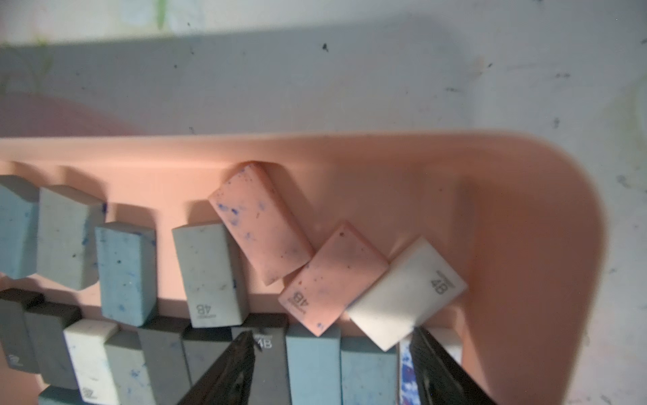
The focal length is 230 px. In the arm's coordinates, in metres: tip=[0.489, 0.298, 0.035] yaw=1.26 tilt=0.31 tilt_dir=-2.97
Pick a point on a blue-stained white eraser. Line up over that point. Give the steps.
Blue-stained white eraser: pixel (70, 214)
Going straight down, the gripper lands at: (328, 329)
Offset right in the image ≈ -0.122 m
Offset up in the image ≈ 0.044 m
Image right, in the arm's axes = (cos(yaw), sin(yaw)) = (cos(1.26), sin(1.26)) = (0.306, 0.952)
Image up, in the arm's axes = (-sin(yaw), cos(yaw)) = (-0.952, 0.306)
Move = offset right × image right + offset up × image up = -0.122 × (0.306, 0.952) + 0.044 × (-0.952, 0.306) = (-0.079, -0.103) m
Target = tip + move = (0.489, 0.298) + (-0.079, -0.103) = (0.410, 0.195) m
Distance to move = √((-0.079)² + (-0.103)²) = 0.130 m
Lined up already (within 0.02 m)? 0.130 ≥ 0.02, so no
